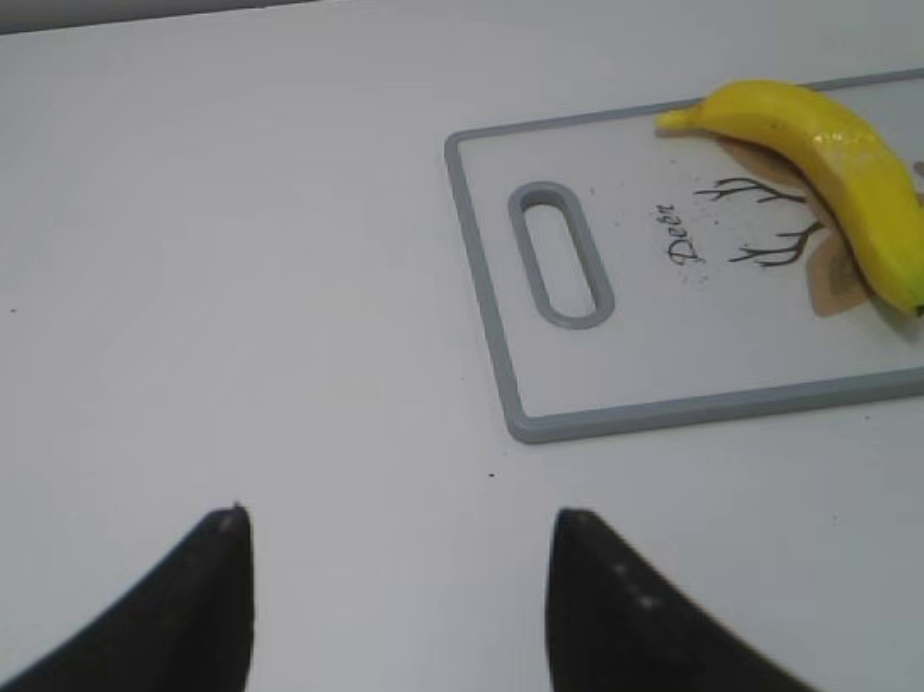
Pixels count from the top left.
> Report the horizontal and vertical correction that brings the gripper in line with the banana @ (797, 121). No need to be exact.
Approximately 220 mm right and 30 mm up.
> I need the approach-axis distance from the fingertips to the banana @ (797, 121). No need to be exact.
373 mm.
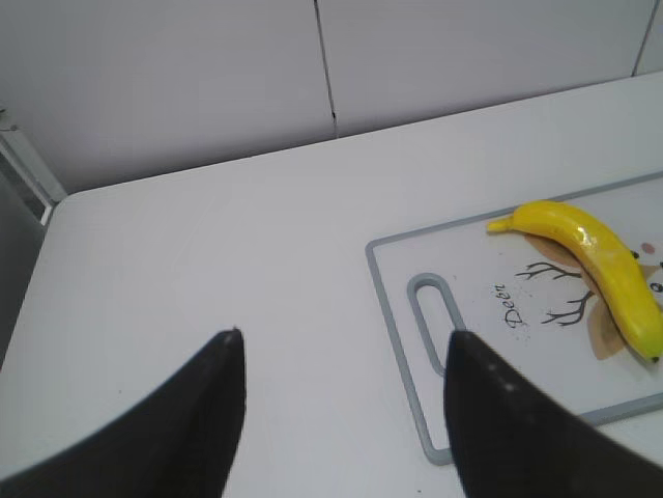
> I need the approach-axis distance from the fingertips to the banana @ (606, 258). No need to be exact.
313 mm.
